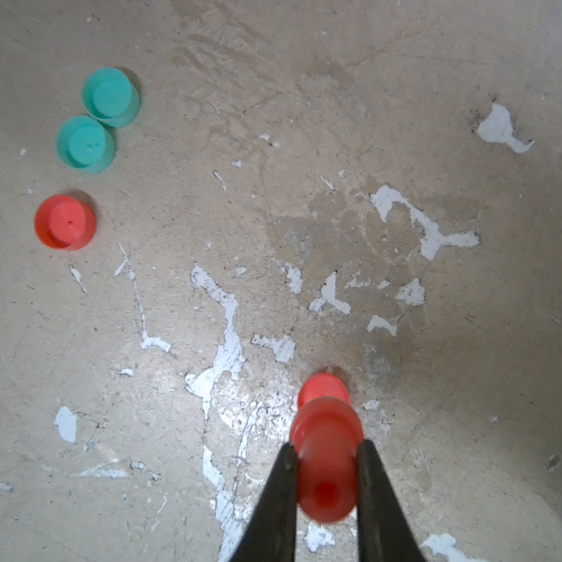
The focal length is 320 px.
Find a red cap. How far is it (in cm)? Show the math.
Position in the image: (63, 217)
Opposite edges: (34, 222), (95, 222)
Span in pixels = 95 − 34 = 61 px
Actual span ≈ 3.0 cm
Depth = focal length × actual span ÷ span in pixels = 320 × 3.0 ÷ 61 = 15.7 cm
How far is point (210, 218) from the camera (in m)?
0.169
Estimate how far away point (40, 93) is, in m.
0.170
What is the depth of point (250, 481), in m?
0.165
